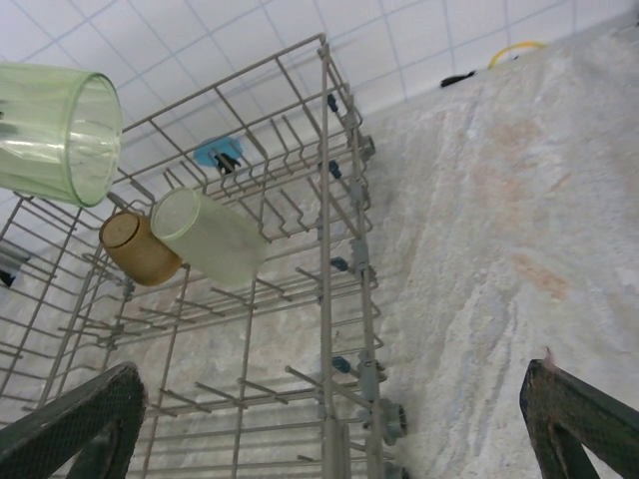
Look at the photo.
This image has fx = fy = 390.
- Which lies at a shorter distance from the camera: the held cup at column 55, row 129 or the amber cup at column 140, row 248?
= held cup
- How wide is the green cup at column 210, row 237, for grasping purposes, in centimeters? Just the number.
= 7.2
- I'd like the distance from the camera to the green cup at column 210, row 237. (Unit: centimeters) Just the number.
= 39.0
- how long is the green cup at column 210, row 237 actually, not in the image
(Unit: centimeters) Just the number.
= 13.3
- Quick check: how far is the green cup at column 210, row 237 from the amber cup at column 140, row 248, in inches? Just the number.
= 4.1
